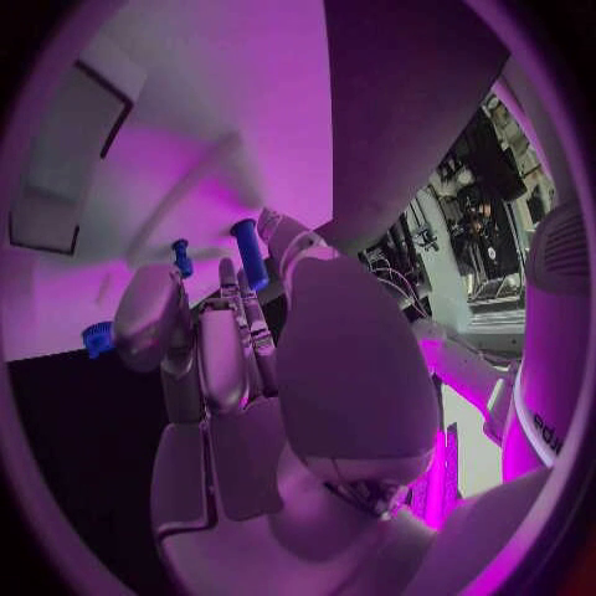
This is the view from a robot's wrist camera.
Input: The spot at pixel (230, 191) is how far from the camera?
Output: About 9 centimetres.
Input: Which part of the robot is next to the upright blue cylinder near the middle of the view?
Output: The robot hand's fingers
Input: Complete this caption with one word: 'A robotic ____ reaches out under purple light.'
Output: Hand
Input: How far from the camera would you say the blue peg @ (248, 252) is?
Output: About 12 centimetres.
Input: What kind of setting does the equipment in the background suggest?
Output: A lab or workshop
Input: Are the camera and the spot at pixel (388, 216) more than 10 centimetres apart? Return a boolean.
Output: True
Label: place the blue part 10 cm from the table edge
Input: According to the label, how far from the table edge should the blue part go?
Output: 10 cm
